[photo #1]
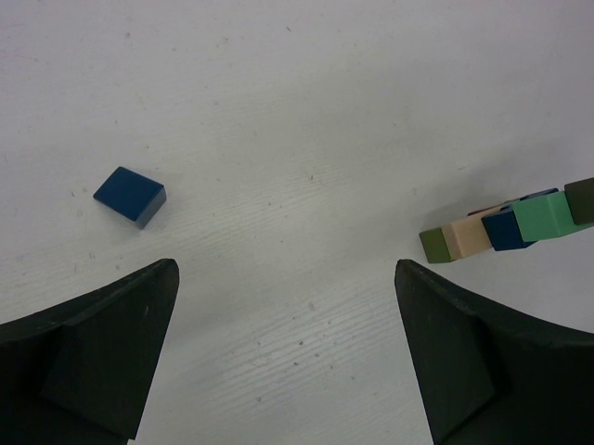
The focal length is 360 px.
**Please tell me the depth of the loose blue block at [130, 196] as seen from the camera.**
236 mm

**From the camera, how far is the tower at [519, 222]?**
278 mm

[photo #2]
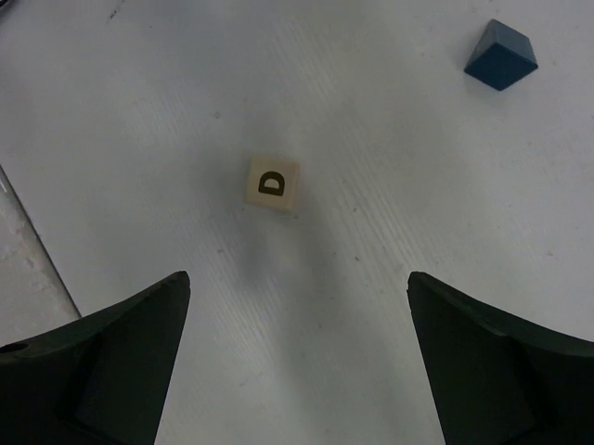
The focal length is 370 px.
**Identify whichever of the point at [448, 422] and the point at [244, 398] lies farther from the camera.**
The point at [244, 398]

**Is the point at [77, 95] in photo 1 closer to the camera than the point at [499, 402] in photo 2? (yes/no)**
No

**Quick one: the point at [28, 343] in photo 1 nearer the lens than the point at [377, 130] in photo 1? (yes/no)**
Yes

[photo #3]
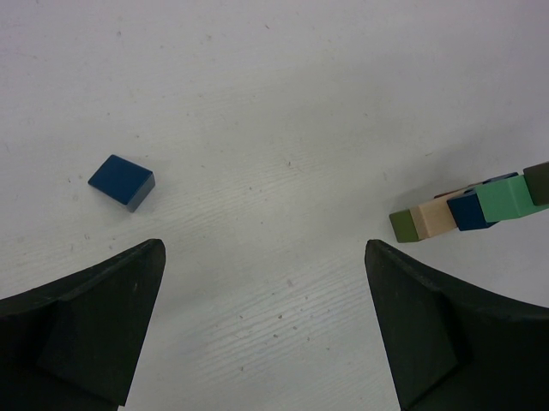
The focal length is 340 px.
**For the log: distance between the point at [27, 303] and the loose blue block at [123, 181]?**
171 mm

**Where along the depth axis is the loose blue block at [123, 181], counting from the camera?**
236 mm

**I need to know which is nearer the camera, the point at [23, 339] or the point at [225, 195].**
The point at [23, 339]

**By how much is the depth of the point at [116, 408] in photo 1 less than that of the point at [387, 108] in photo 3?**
254 mm

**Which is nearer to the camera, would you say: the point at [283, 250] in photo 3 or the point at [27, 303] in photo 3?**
The point at [27, 303] in photo 3

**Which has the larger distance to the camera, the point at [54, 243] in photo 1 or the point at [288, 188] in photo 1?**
The point at [288, 188] in photo 1

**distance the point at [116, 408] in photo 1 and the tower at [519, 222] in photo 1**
288 mm

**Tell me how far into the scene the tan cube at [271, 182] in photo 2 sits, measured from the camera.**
218 mm

